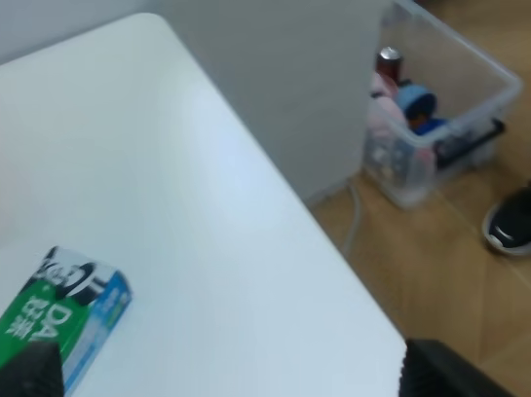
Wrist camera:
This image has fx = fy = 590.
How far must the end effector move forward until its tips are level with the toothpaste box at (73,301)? Roughly 27.8 centimetres ahead of the tips.
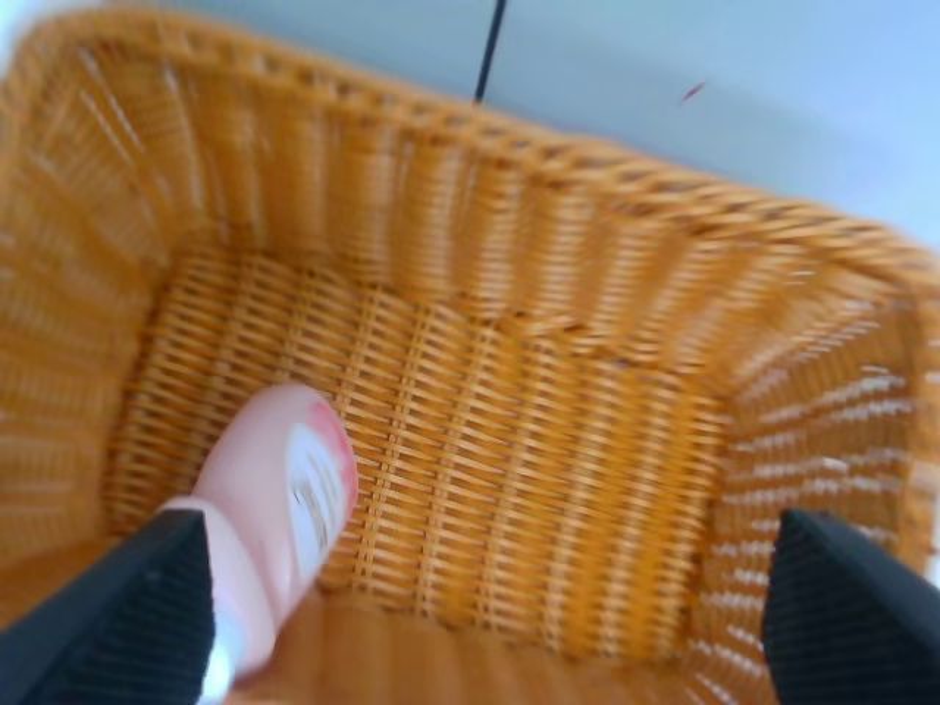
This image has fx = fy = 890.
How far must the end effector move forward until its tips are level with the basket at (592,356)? Roughly 23.6 centimetres ahead of the tips.
